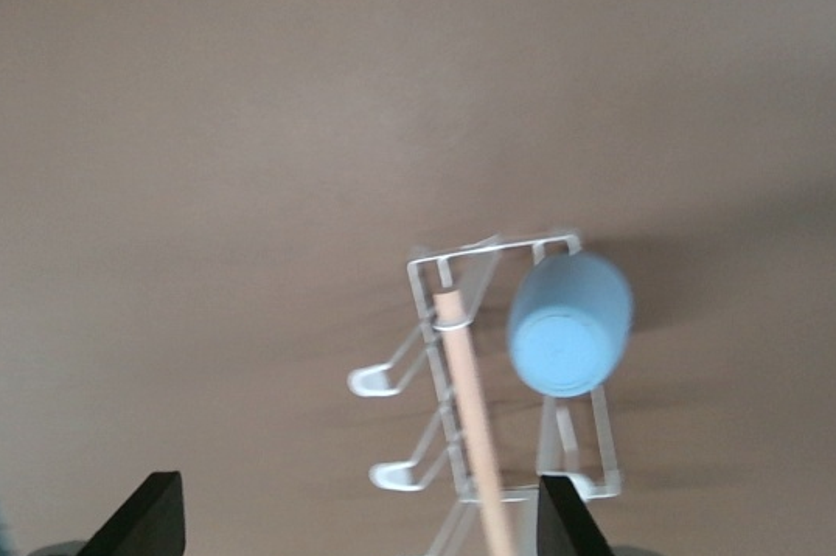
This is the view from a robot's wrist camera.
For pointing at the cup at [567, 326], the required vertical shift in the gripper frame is up.
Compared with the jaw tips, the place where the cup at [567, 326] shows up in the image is higher.
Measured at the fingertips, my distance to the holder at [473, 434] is 18.3 centimetres.
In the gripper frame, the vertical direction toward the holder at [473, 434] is down.
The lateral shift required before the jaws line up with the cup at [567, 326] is 10.0 centimetres to the right.
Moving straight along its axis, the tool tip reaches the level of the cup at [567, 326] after 15.9 centimetres.
